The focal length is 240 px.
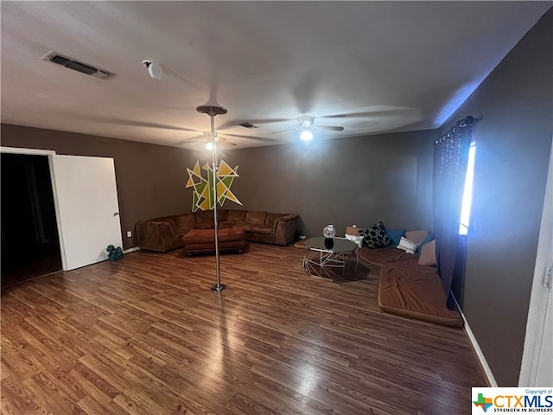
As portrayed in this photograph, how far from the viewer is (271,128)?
3.93 m

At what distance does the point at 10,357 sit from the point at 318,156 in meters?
5.35

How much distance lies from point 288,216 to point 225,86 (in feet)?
12.4

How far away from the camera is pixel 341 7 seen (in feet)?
3.91

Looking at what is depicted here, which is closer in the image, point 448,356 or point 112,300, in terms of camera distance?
point 448,356

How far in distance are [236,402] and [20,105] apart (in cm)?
369

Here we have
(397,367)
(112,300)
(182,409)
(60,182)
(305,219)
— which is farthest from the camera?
(305,219)

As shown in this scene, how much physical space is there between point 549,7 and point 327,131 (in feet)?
10.7

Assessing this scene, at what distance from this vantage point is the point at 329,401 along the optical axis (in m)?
1.57

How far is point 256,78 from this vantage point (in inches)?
79.3

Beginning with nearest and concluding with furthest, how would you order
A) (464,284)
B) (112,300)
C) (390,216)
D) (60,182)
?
(464,284)
(112,300)
(60,182)
(390,216)

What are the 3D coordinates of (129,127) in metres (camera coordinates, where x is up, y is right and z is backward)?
(1.27, -2.34, -3.75)

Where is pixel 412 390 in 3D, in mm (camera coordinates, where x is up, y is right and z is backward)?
(-1266, 943, -1636)

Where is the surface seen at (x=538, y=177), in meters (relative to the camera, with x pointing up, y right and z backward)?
(0.16, 1.39, -1.25)

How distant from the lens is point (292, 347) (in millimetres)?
2094

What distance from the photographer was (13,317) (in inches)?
103

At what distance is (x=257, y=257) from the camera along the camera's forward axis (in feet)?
15.0

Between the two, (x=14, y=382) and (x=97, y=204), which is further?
(x=97, y=204)

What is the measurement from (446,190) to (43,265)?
658 centimetres

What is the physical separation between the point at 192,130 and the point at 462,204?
153 inches

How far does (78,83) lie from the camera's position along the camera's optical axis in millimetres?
2053

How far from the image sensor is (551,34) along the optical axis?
3.99ft

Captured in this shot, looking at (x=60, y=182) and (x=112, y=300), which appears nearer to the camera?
(x=112, y=300)
